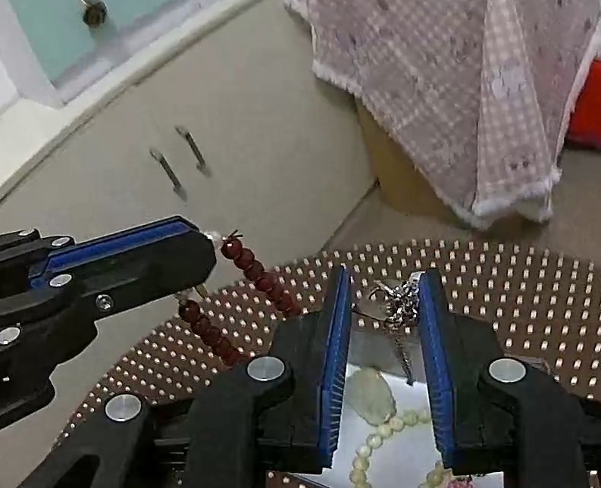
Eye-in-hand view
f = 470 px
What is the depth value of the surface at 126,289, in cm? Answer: 12.6 centimeters
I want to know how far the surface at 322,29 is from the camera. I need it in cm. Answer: 95.6 centimeters
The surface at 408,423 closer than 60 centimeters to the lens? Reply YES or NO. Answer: YES
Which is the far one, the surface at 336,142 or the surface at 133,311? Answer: the surface at 336,142
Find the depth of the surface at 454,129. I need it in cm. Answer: 92.7 centimeters
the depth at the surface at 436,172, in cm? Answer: 105.0 centimeters
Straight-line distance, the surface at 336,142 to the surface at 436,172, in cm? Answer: 27.7 centimeters
